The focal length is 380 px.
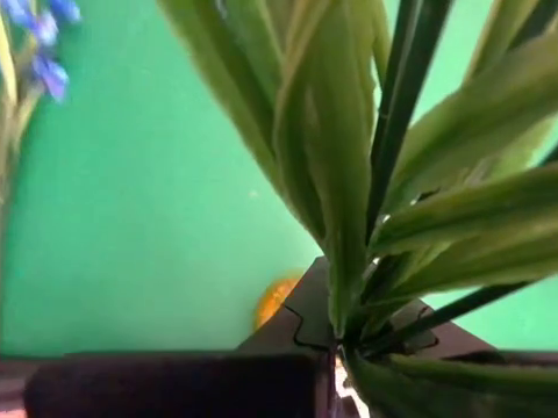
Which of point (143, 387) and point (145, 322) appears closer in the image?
point (143, 387)

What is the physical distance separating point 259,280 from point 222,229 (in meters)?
0.05

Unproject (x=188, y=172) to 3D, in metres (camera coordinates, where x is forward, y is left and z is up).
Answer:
(0.337, 0.078, 0.032)

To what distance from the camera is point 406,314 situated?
71mm

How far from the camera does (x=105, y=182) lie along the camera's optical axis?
335 mm

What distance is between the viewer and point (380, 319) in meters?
0.08

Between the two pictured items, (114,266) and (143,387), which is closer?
(143,387)

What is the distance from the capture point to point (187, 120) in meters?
0.34

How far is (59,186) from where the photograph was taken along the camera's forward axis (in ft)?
1.10

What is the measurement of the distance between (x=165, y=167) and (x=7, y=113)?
0.437 feet

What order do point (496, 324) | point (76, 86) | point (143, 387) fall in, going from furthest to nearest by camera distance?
point (76, 86), point (496, 324), point (143, 387)

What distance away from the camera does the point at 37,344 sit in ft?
1.02

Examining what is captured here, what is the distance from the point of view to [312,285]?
8.5cm

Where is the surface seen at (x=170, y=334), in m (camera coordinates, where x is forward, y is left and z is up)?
(0.312, 0.088, -0.103)

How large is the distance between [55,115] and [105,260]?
139 millimetres

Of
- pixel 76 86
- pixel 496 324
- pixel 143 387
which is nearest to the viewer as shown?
pixel 143 387

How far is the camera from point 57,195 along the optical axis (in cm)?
33.3

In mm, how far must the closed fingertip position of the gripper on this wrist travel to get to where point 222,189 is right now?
238

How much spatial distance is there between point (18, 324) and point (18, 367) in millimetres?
34

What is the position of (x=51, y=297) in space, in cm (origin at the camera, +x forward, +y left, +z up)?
(31.8, 18.4, -7.2)

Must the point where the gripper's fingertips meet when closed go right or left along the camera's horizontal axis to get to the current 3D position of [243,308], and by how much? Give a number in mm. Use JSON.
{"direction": "left", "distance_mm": 48}

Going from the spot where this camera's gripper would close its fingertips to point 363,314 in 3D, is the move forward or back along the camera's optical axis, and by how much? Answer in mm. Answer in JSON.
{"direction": "back", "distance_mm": 31}

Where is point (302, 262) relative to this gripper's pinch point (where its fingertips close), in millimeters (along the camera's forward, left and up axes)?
(213, -2, -27)

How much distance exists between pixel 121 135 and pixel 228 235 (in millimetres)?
131

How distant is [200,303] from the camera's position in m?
0.32

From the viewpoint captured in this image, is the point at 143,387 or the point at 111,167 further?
the point at 111,167

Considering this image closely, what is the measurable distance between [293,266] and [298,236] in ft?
0.09
